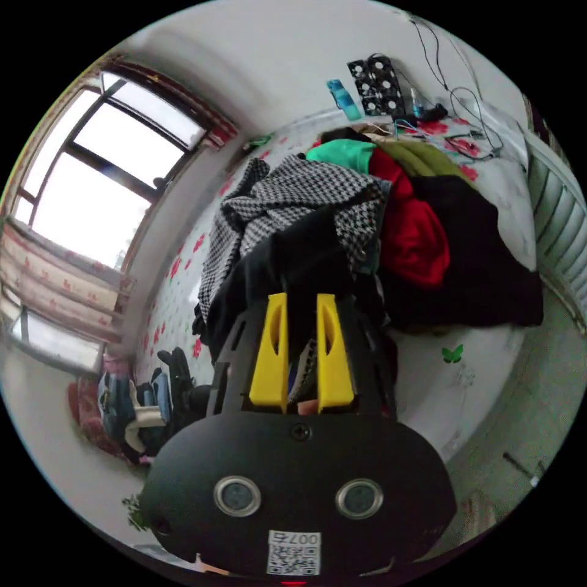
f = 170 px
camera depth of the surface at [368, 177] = 23 cm
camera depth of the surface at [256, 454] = 4 cm
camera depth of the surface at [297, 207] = 26 cm
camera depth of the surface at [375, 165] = 27 cm
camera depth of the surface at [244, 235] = 31 cm
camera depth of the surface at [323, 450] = 4 cm
